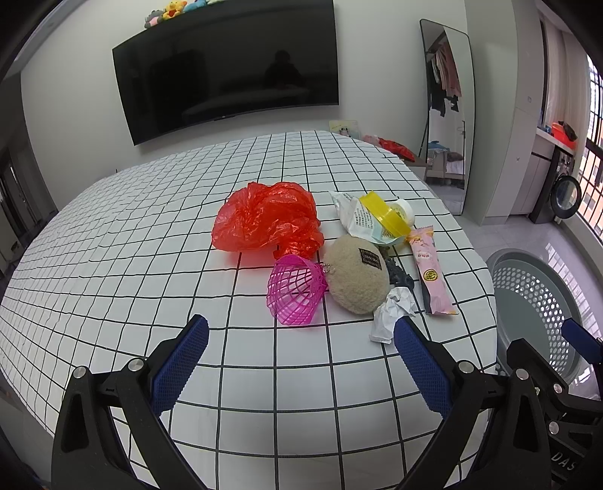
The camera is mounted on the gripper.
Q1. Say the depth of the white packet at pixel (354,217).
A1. Approx. 22.9 centimeters.

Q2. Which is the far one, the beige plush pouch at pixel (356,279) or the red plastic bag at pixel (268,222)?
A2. The red plastic bag.

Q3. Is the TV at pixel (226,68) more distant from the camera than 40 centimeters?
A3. Yes.

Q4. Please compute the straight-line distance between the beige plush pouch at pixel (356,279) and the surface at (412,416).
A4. Approx. 12.5 centimeters.

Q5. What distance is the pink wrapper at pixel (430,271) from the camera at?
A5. Approx. 20.5 centimeters.

